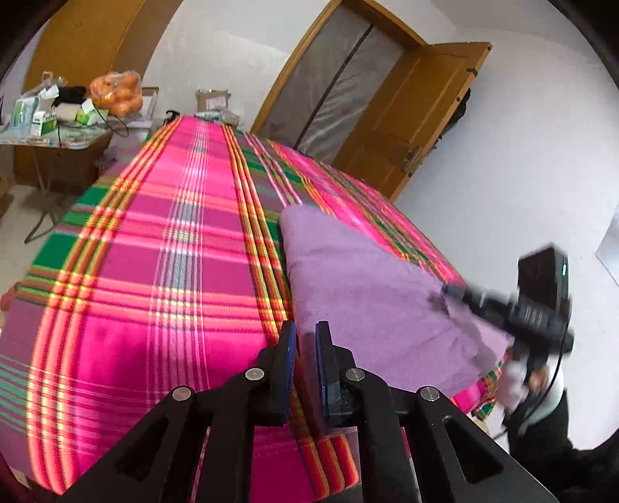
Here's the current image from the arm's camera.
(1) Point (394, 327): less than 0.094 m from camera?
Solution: nope
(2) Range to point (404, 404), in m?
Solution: 0.068 m
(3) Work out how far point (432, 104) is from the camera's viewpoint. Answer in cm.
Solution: 104.5 cm
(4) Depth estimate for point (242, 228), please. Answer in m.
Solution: 0.221 m
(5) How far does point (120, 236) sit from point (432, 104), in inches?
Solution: 62.4 in
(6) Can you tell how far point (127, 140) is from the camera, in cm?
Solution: 99.3 cm
